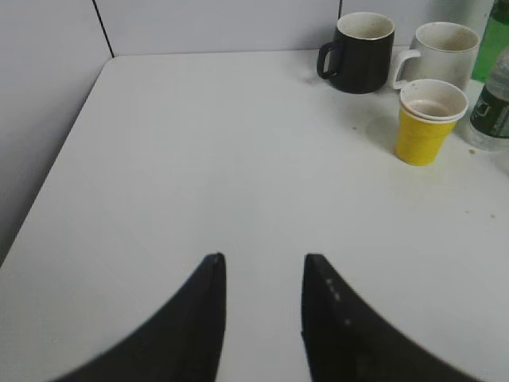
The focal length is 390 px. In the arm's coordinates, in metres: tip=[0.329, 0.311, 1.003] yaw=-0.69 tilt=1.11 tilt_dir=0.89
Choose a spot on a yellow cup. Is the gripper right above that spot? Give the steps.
Yellow cup: at (433, 105)
Where the gripper would land: below the picture
Gap right in the picture ≈ 0.202 m
Gap up in the picture ≈ 0.324 m
Picture right, in the arm's axes = (cos(yaw), sin(yaw)) = (cos(-0.69), sin(-0.69)) = (0.771, -0.637)
Picture up, in the arm's axes = (-sin(yaw), cos(yaw)) = (0.637, 0.771)
Move = gap right × picture right + gap up × picture up = 0.202 × (0.771, -0.637) + 0.324 × (0.637, 0.771) = (0.362, 0.121) m
Target = tip + move = (0.329, 0.311) + (0.362, 0.121) = (0.691, 0.432) m
Distance to move = √(0.362² + 0.121²) = 0.382 m
Lined up (within 0.02 m)? 0.382 ≥ 0.02, so no
